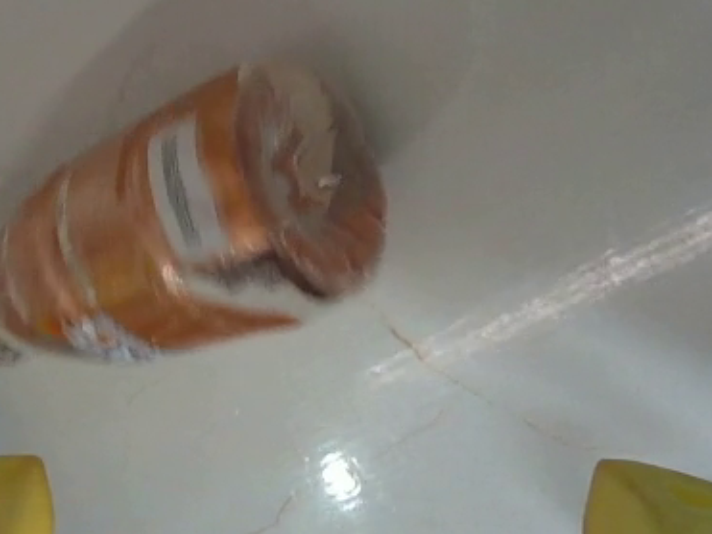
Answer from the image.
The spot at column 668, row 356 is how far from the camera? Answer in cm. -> 20.2
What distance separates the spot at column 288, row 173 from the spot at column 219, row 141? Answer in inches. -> 0.7
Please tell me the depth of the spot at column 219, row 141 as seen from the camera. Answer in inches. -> 5.8
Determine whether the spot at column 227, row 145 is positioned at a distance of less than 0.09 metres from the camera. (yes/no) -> No.
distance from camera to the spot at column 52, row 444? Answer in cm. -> 28.7
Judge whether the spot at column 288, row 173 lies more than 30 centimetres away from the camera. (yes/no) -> No.
